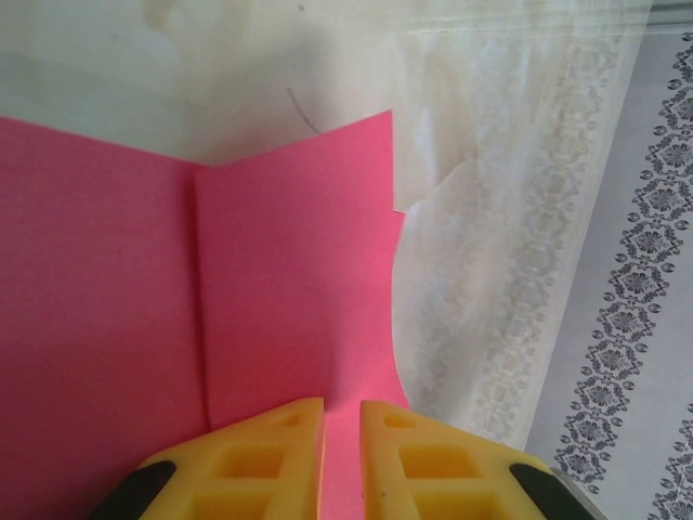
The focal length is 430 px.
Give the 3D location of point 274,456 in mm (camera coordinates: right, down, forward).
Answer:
(-11, 32, 70)

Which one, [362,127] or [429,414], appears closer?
[362,127]

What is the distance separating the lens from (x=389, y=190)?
0.102 m

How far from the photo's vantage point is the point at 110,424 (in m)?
0.060

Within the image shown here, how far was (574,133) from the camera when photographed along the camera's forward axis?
29.6 cm

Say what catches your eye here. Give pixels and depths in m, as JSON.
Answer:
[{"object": "paper plane", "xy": [292, 293], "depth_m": 0.084}]

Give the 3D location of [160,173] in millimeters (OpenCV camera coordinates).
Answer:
(-24, -12, 57)

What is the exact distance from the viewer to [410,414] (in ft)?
0.267

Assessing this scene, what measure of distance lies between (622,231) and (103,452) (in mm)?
709

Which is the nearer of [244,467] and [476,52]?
[244,467]

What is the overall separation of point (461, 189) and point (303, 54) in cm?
9.0

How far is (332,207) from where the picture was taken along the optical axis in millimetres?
87

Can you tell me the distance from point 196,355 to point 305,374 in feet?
0.096

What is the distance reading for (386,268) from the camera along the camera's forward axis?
109 mm

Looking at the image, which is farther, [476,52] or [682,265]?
[682,265]

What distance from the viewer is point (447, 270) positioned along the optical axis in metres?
0.158

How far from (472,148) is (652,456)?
706 mm

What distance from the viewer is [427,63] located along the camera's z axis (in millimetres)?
107
